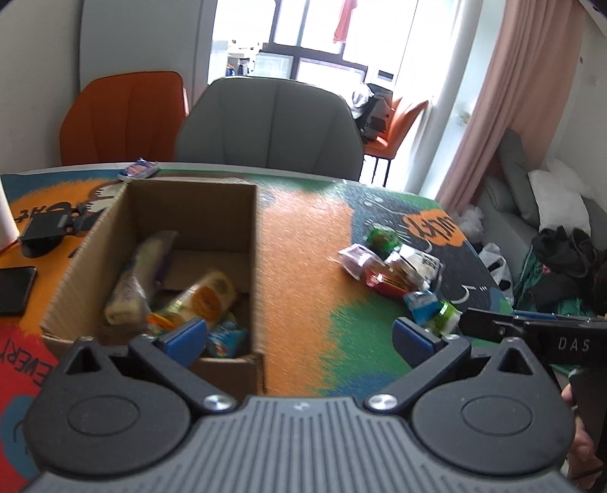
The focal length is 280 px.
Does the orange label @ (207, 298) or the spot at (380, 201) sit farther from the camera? The spot at (380, 201).
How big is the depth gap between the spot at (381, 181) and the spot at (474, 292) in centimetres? 170.5 centimeters.
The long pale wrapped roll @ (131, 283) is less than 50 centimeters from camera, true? Yes.
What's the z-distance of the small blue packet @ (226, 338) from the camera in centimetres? 21.3 centimeters.
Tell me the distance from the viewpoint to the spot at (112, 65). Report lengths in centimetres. 63.5 centimeters.
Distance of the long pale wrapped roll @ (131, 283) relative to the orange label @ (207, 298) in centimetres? 7.3 centimeters.
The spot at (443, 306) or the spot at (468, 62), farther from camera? The spot at (468, 62).
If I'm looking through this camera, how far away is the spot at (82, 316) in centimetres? 17.1 centimeters.
